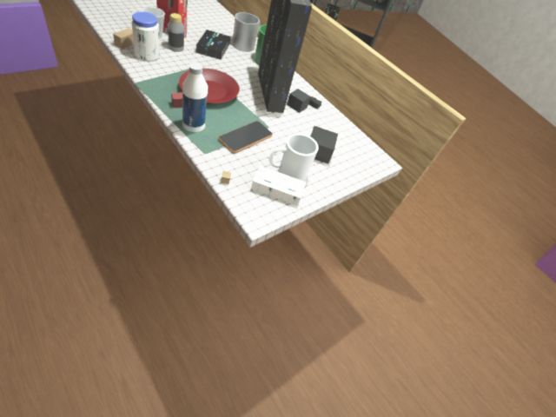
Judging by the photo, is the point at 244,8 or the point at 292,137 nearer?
the point at 292,137

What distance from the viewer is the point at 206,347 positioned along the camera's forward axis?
52.46 inches

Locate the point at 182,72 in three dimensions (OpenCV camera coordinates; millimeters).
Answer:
(-295, -418, 1093)

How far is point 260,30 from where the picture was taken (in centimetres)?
114.2

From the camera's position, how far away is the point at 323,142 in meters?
0.94

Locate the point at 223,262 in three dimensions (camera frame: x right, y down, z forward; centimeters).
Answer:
(-24.0, 24.0, 157.0)

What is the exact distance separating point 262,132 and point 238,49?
17.70 inches

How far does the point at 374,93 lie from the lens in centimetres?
120.7

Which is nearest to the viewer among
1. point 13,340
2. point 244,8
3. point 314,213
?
point 314,213

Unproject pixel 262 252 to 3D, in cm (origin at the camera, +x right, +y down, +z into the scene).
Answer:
(-7.0, 20.3, 164.6)

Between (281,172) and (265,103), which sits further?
(265,103)

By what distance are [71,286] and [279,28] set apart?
3.910 ft

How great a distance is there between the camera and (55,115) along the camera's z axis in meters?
1.91

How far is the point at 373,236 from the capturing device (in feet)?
4.78

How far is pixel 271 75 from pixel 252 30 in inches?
12.00

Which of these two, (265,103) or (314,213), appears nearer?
(314,213)

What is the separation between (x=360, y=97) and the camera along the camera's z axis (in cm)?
126.0

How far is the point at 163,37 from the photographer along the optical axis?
119.8 cm

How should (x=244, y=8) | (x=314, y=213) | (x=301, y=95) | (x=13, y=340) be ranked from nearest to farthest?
1. (x=314, y=213)
2. (x=301, y=95)
3. (x=13, y=340)
4. (x=244, y=8)

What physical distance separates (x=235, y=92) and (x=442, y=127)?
62.4 centimetres

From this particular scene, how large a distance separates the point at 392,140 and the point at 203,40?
717mm

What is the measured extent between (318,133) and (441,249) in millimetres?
1277

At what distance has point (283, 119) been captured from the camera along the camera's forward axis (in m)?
1.05
